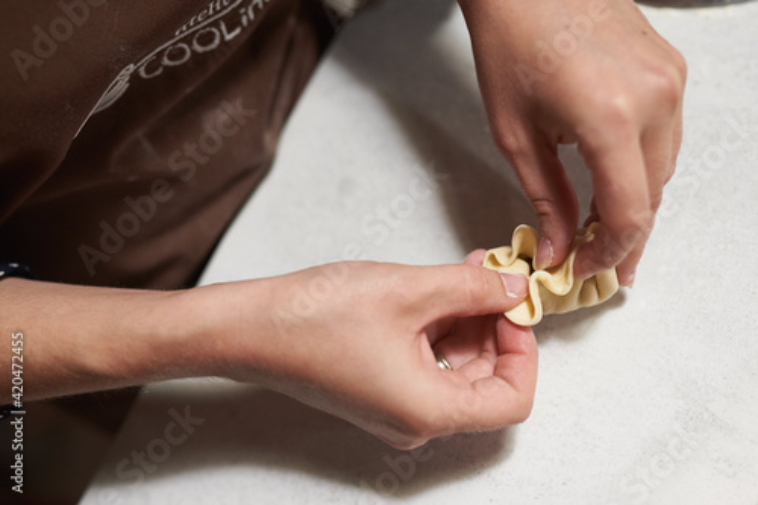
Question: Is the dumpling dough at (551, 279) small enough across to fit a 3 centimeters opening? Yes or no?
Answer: No.

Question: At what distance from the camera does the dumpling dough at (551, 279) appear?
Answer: 44.7 centimeters.

